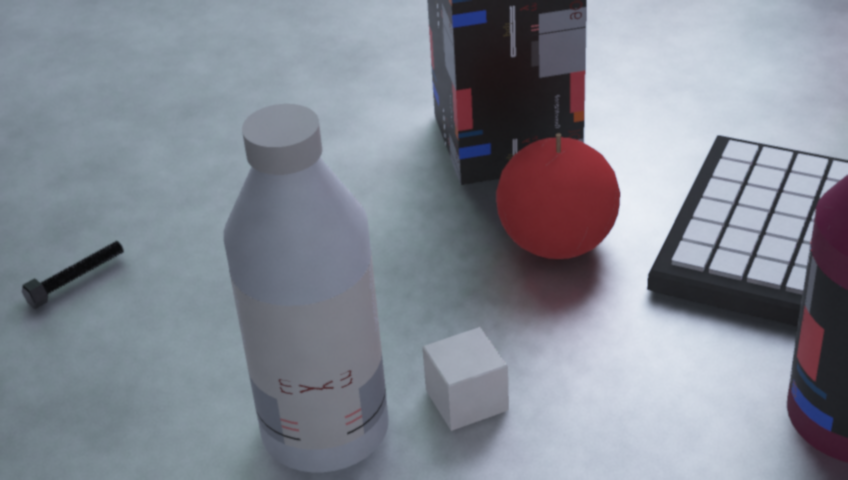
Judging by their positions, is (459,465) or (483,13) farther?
(483,13)

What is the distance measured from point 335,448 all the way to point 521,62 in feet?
0.80

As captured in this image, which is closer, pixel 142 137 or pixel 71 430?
pixel 71 430

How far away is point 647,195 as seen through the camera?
0.76 m

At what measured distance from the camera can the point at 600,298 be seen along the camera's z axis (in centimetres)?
69.4

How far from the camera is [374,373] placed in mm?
599

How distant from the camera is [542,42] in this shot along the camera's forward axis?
2.385 ft

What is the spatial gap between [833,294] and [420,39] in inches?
16.32

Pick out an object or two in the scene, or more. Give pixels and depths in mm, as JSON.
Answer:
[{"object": "bottle", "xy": [305, 298], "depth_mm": 550}, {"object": "cube", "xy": [466, 378], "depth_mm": 613}]

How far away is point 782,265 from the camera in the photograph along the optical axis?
0.68 m

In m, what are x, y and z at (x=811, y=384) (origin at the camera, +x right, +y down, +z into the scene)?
(0.167, 0.062, 0.592)

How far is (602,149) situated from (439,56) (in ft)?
0.36

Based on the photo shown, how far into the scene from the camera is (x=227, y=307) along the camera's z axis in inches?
27.75

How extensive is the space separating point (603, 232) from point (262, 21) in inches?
13.47

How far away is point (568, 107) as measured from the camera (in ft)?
2.48

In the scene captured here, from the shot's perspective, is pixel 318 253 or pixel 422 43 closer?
pixel 318 253

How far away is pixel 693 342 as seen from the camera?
66.5cm

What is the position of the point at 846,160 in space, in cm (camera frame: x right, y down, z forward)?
(23.0, -4.3, 74.9)
